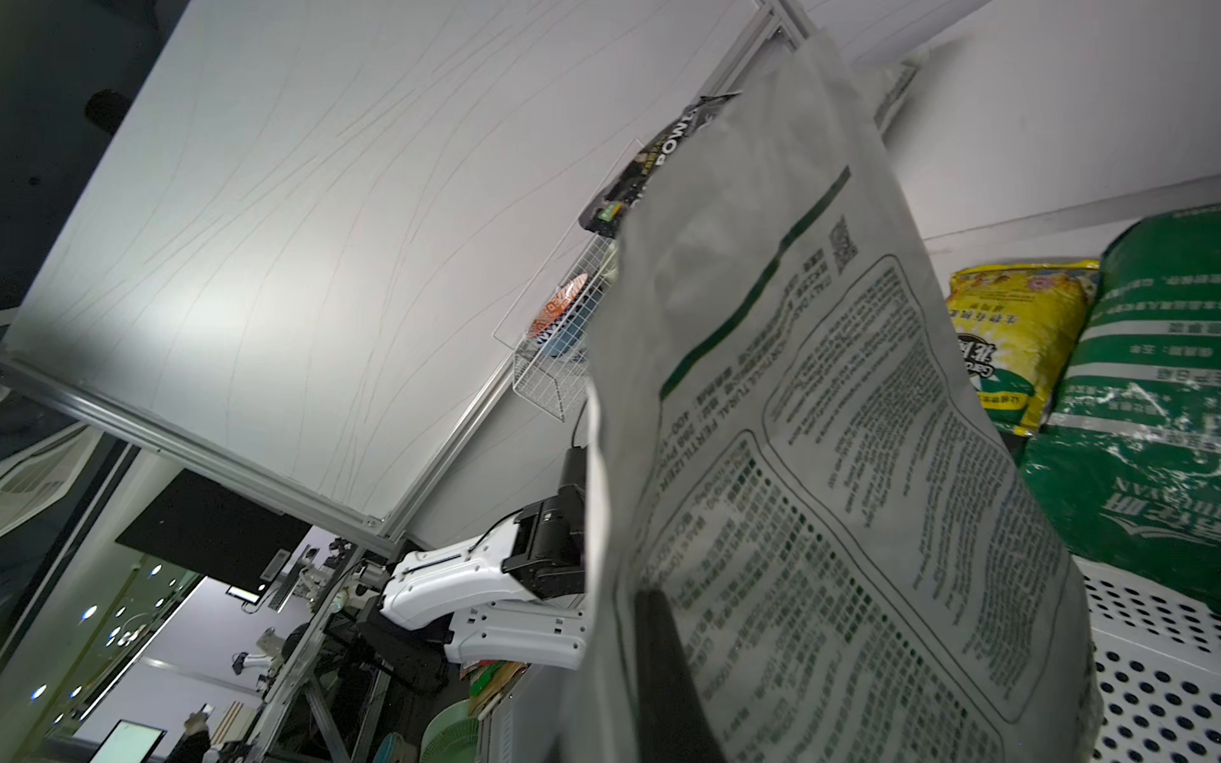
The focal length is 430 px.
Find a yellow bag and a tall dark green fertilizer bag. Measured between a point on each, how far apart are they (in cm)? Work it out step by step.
Yellow bag: at (1019, 308), depth: about 30.2 cm
Tall dark green fertilizer bag: at (1121, 467), depth: about 22.9 cm
Offset across the image: about 9.1 cm
Depth offset = 30.2 - 22.9 = 7.3 cm
Distance = sqrt(offset across the image^2 + depth offset^2) = sqrt(9.1^2 + 7.3^2) = 11.7 cm
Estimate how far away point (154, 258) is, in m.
0.570
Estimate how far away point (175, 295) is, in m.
0.588
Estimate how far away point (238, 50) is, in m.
0.532
